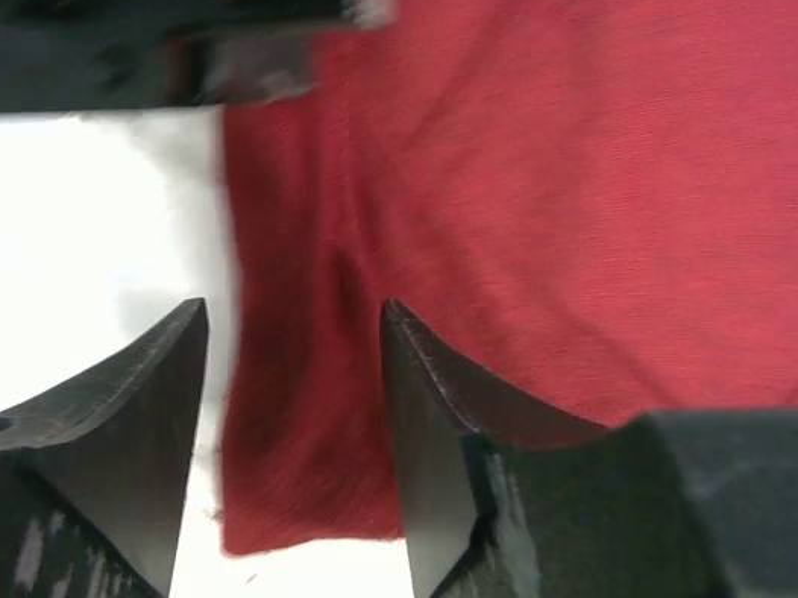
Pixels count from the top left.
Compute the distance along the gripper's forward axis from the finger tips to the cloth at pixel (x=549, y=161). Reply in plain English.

About 50mm, forward only.

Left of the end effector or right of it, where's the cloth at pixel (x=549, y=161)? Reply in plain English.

That's right.

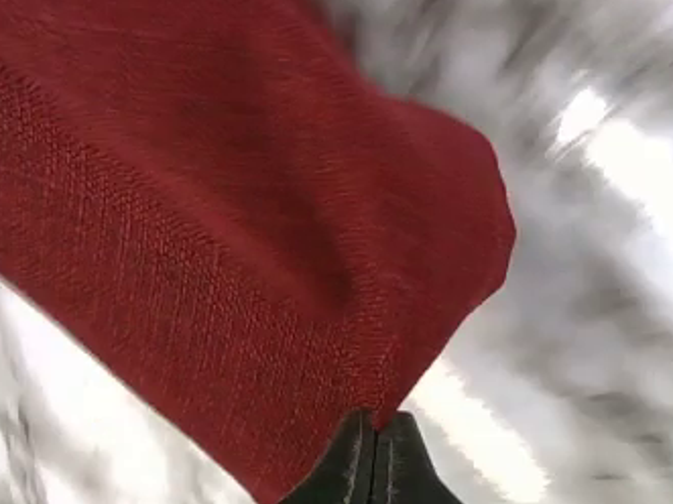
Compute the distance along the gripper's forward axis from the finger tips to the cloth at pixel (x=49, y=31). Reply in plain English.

About 108mm, forward only.

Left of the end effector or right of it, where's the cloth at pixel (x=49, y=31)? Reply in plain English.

That's left.

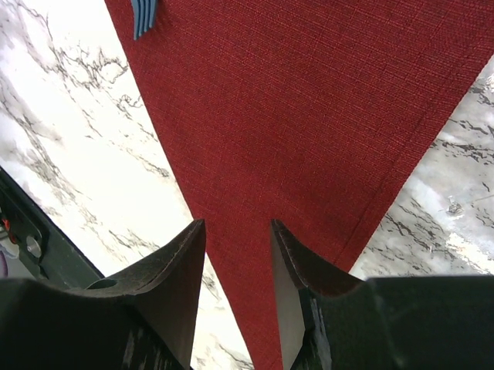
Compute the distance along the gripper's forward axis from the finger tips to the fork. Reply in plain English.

About 114mm, forward only.

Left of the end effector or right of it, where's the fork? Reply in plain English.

That's left.

